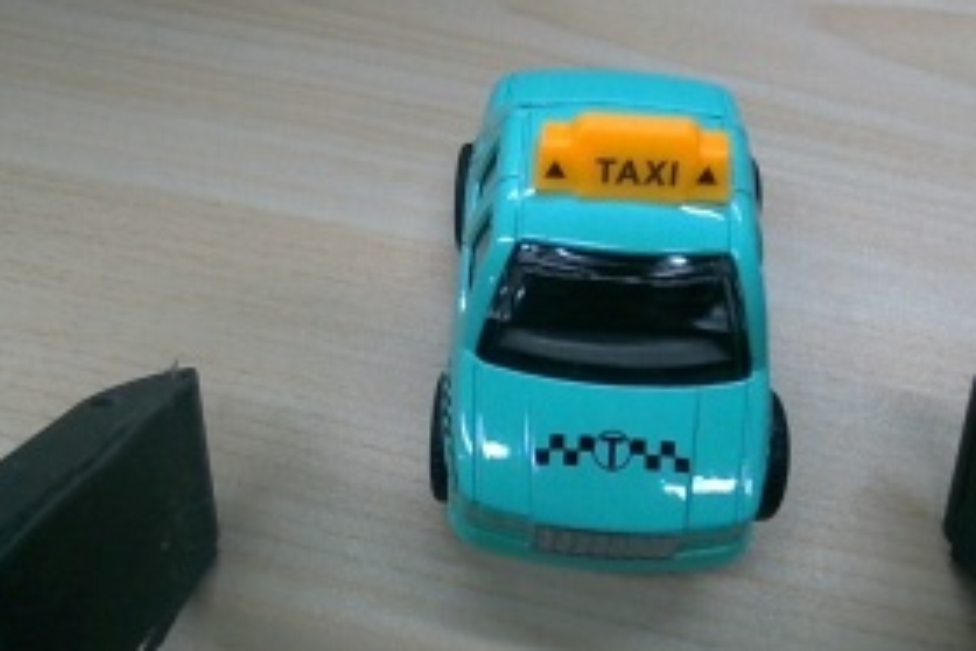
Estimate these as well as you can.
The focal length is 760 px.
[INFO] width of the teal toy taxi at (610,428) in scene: 3.3 cm
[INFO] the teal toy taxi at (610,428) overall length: 6.1 cm
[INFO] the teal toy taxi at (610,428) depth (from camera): 7.9 cm
